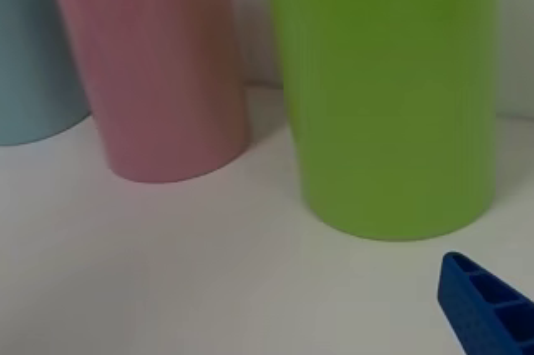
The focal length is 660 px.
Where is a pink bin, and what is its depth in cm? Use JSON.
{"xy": [150, 20], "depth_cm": 50.7}
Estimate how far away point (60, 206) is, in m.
0.591
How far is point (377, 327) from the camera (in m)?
0.401
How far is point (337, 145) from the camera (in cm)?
44.0
